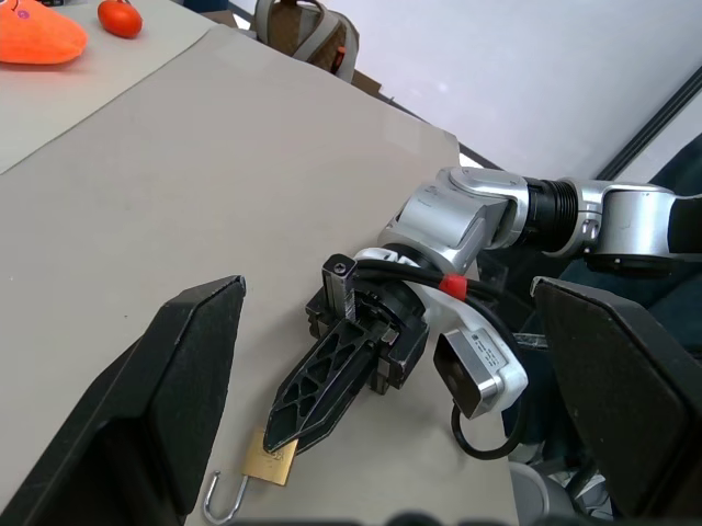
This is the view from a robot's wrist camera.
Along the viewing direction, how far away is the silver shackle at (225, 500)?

Approx. 20.5 centimetres.

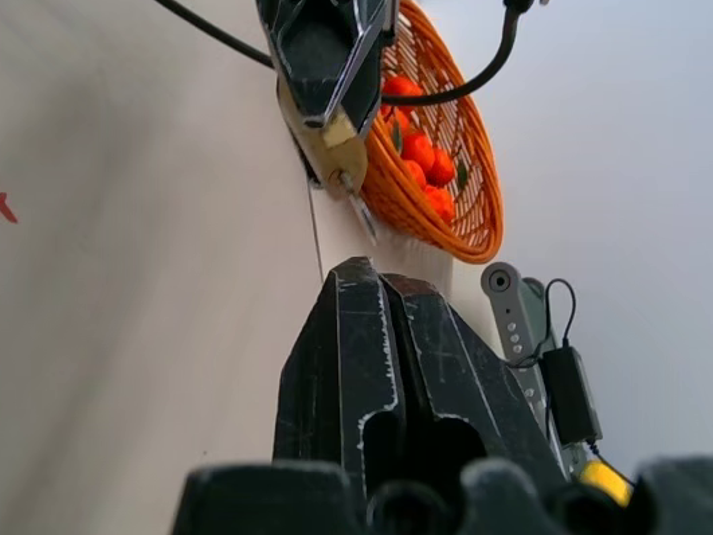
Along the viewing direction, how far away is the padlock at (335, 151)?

Approx. 10.5 centimetres.

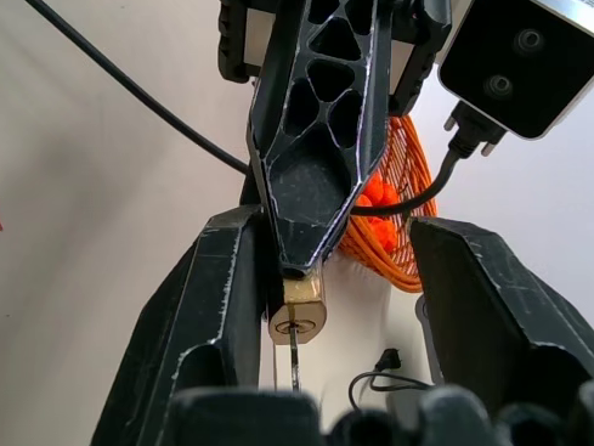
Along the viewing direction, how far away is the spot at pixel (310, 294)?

Approx. 8.9 centimetres.

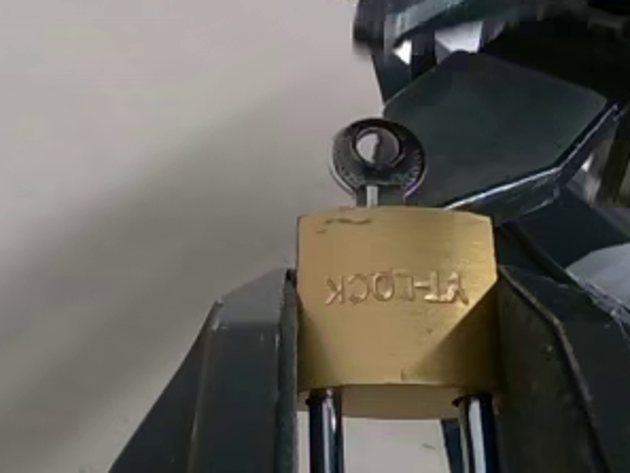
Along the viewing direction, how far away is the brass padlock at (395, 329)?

Approx. 9.5 centimetres.

